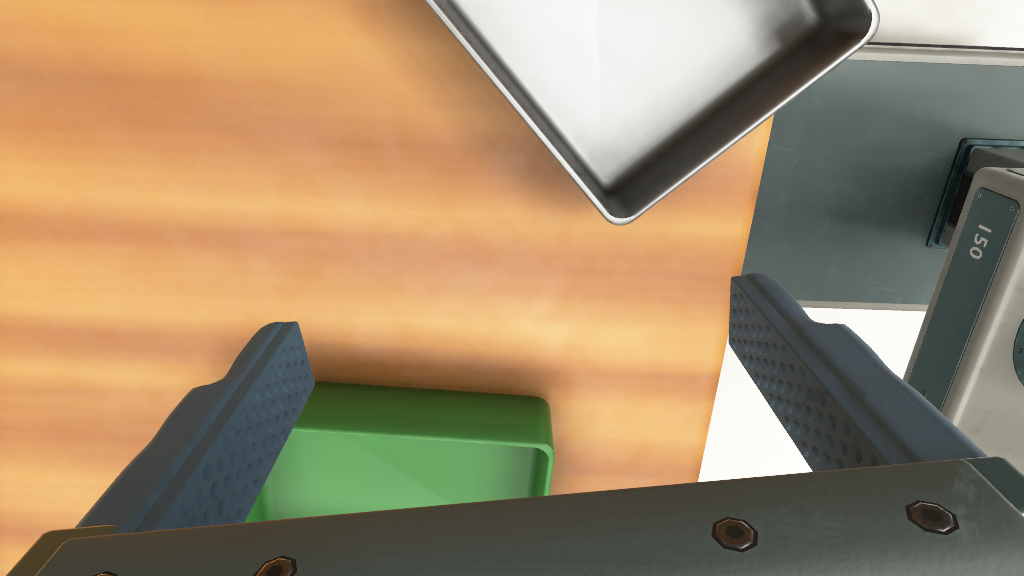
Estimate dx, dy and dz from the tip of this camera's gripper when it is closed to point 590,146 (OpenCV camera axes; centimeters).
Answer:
(4.0, -8.5, 16.0)

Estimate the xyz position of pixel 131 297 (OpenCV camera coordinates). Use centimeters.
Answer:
(-22.3, 0.6, 36.5)

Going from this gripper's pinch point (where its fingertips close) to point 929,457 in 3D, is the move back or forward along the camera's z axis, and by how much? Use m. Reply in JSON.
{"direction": "back", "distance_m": 0.073}

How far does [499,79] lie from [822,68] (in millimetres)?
138

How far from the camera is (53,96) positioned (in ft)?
1.041

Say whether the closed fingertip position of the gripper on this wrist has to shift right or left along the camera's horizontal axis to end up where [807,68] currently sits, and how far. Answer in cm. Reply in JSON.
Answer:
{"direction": "right", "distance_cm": 12.9}

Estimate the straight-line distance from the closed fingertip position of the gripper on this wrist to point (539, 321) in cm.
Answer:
20.8

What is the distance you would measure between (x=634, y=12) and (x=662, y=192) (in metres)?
0.089

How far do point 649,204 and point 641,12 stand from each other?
0.306ft

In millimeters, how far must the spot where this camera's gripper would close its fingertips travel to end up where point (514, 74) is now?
186

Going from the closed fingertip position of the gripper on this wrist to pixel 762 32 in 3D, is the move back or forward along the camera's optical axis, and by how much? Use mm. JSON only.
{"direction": "forward", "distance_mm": 137}

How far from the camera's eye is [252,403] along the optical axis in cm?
13.2

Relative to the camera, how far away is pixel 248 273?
14.10 inches

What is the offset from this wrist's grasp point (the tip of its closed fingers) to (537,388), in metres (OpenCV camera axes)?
(0.015, 0.052, 0.227)

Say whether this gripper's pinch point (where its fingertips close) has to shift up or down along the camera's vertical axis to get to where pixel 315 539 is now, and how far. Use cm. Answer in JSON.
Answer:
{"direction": "down", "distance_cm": 1.8}

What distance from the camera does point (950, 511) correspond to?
0.066 m

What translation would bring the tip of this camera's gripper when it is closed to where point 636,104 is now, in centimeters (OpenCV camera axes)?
(6.2, -10.4, 15.1)

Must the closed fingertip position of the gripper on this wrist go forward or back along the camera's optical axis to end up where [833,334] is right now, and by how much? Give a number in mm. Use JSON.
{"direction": "back", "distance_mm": 39}

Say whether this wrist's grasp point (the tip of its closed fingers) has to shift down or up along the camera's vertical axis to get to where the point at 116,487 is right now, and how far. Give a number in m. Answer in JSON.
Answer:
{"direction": "down", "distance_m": 0.022}

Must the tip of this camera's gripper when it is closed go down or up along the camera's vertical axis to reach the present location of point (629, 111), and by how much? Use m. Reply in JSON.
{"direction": "up", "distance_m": 0.101}
